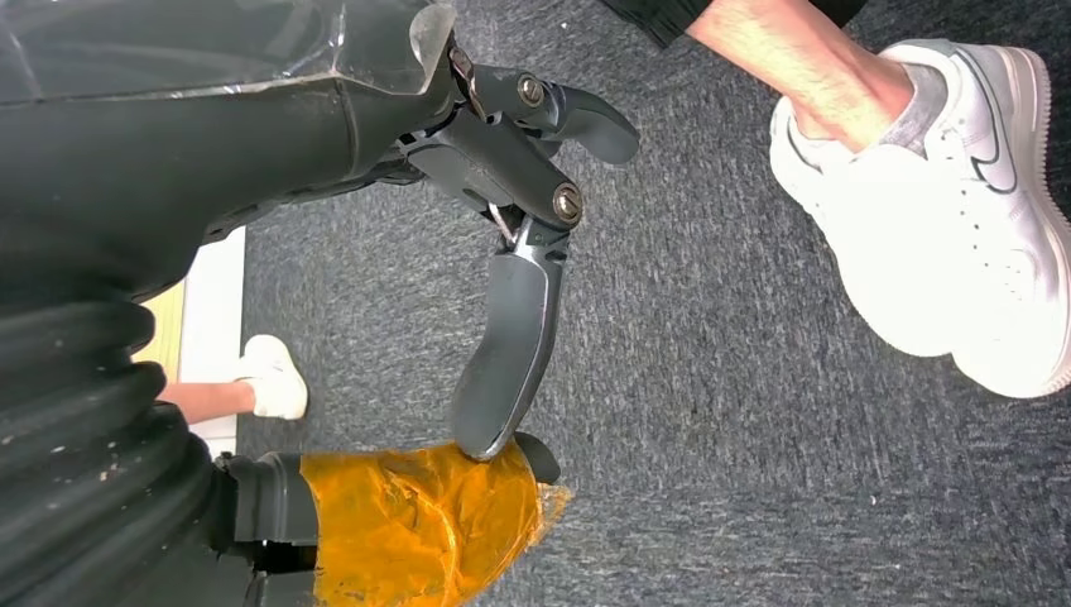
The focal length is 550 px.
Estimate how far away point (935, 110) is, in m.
0.39
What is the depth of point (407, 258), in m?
1.04
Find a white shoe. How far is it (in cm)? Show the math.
Pixel: (1005, 240)
Opposite edges: (955, 44), (1006, 395)
Apparent size = √((1006 − 955)² + (395 − 44)²) = 355 px
True size ≈ 26.1 cm
Depth = focal length × true size ÷ apparent size = 550 × 26.1 ÷ 355 = 40.4 cm
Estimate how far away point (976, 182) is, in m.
0.37
